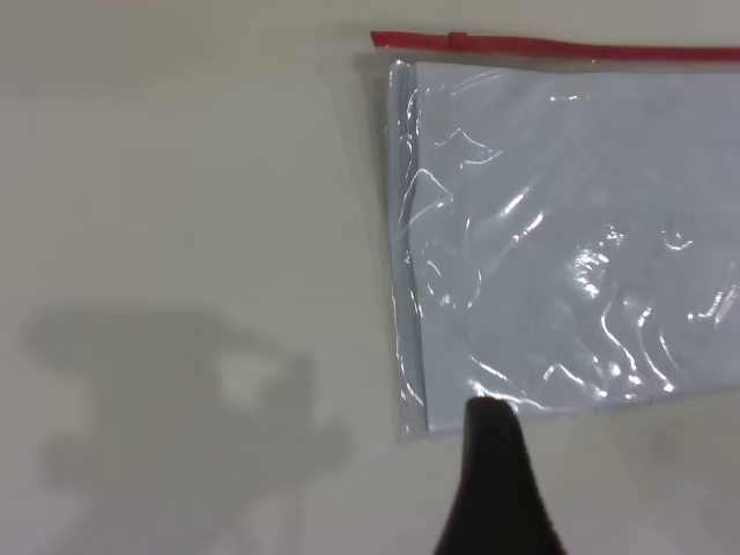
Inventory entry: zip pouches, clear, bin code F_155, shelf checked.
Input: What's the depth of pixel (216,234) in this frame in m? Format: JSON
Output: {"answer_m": 0.40}
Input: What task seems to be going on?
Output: Possibly handling a zip bag
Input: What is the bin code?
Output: F_155
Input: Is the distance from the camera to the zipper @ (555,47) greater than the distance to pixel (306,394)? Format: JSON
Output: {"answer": true}
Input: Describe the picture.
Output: A clear plastic bag with a red zip edge and pale, flat contents lies on a light surface, with a dark gripper finger at the bottom and a shadow to the left.
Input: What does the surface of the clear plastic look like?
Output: It is shiny and wrinkled, with bright glare spots.
